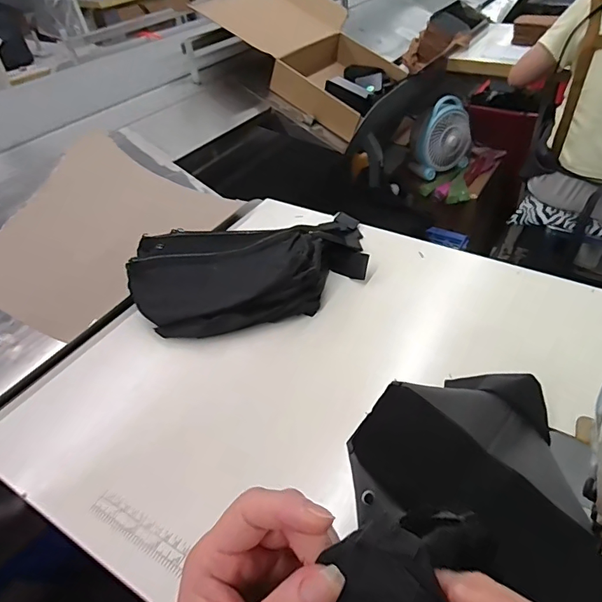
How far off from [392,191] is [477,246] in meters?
0.75

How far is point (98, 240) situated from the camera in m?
0.78

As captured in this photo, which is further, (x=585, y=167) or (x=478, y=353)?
(x=585, y=167)

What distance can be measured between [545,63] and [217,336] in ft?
3.87

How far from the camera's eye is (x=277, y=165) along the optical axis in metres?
2.38

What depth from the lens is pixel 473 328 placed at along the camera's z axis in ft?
1.78

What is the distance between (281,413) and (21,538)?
0.44 metres

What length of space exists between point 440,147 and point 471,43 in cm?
40.3

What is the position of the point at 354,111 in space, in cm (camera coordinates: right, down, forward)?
(13.9, -48.0, 111.6)

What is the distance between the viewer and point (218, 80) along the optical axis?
3.792ft

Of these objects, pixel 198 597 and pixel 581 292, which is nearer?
pixel 198 597

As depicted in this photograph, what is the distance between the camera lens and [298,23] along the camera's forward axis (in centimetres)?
131.2

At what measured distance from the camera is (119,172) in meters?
0.85

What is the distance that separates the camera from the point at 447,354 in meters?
0.53

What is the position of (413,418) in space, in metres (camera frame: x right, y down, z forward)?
(0.093, 0.096, 0.361)

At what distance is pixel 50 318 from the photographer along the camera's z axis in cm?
69.2

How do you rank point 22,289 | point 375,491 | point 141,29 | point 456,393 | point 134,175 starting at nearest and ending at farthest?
point 375,491 < point 456,393 < point 22,289 < point 134,175 < point 141,29

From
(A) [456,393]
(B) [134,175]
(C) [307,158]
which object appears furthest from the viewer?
(C) [307,158]

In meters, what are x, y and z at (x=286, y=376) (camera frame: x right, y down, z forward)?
(-0.015, 0.089, 0.537)

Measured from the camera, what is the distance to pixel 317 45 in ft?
4.32

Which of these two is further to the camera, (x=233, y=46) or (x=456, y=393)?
(x=233, y=46)

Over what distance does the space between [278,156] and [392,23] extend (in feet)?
2.75

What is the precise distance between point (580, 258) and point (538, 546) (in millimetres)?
1634
